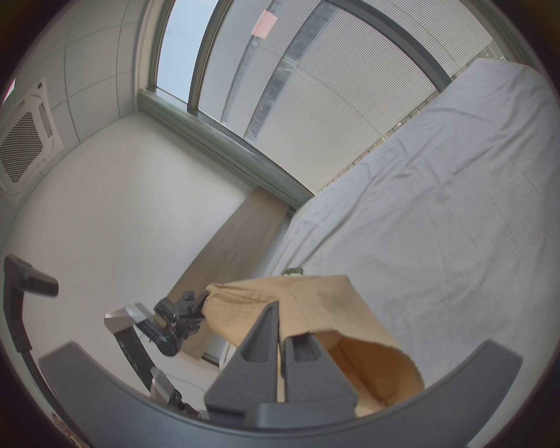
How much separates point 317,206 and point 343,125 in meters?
0.647

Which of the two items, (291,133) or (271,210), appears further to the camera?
(271,210)

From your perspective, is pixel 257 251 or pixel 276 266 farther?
pixel 257 251

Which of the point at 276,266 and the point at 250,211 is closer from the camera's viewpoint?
the point at 276,266

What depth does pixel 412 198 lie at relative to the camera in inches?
14.01

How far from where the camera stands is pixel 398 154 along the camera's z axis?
53.3cm

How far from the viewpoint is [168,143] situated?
51.00 inches

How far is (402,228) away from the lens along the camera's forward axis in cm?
33.8

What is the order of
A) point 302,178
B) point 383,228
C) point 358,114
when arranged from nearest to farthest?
1. point 383,228
2. point 358,114
3. point 302,178

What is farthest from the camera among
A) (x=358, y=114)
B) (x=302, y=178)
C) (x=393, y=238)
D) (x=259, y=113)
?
(x=302, y=178)

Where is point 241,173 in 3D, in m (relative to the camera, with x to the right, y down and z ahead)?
(-0.381, -0.507, 1.445)

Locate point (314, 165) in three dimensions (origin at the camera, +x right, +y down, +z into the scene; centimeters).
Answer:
(31.3, -52.2, 127.8)

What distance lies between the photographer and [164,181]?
113.0cm

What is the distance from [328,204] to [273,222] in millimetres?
574

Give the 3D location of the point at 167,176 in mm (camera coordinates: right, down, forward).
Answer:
(-1041, -448, 1164)

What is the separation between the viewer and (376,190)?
1.817 feet

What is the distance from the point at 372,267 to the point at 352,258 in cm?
9.1

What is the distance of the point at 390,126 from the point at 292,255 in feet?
3.663

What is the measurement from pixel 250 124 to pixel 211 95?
1.770 feet

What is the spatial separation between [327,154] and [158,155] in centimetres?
164.0

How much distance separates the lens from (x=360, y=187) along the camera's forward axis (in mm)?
700

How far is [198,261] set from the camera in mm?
971

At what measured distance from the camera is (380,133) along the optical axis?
0.855m
